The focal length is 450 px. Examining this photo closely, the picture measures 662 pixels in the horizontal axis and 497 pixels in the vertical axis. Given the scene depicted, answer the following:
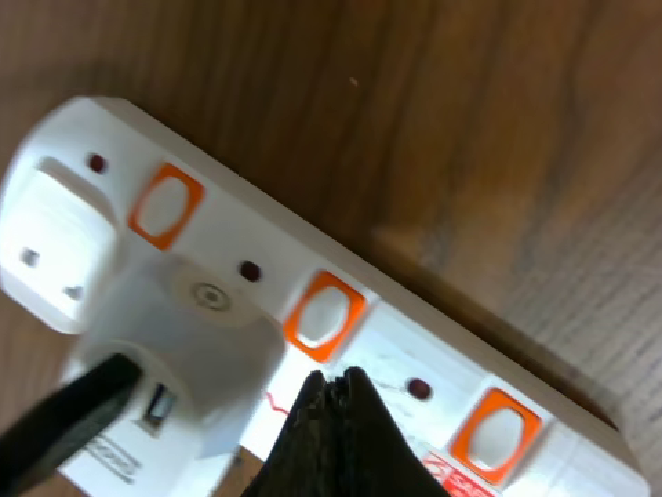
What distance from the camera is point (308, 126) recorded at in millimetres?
132

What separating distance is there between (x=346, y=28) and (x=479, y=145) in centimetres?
4.8

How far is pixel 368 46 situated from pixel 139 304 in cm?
8.9

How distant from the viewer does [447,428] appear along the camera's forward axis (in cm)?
11.9

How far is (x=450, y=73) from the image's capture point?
0.118m

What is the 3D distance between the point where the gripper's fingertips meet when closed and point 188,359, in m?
0.030

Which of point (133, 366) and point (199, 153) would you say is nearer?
point (133, 366)

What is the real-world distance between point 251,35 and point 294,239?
0.203 ft

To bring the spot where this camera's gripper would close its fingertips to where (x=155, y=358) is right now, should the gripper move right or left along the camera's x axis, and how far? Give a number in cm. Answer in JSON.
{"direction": "left", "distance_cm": 3.5}

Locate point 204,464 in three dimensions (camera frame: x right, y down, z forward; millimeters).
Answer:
(-29, 50, 103)

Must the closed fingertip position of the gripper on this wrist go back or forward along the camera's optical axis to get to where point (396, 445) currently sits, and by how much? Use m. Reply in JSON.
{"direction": "back", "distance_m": 0.031}

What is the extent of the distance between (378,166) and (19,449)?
104mm

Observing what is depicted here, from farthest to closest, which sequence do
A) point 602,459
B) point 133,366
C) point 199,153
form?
point 199,153 → point 602,459 → point 133,366

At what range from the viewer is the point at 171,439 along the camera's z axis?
0.100m

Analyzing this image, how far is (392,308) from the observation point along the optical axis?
0.120 m

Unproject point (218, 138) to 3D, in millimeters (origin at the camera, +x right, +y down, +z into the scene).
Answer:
(-36, -35, 141)

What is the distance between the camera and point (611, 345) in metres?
0.125

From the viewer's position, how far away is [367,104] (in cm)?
12.6

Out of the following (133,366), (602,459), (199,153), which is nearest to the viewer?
(133,366)

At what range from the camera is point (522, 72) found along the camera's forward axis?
0.114 metres

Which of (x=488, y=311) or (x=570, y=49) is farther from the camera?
(x=488, y=311)

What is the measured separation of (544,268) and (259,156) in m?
0.089

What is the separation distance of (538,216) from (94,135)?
126 millimetres

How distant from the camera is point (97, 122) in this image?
5.00 inches

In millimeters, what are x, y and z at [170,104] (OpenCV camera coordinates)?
(-52, -47, 143)

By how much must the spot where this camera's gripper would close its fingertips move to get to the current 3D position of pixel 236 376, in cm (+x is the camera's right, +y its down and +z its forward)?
(-1.9, -0.6, 0.3)
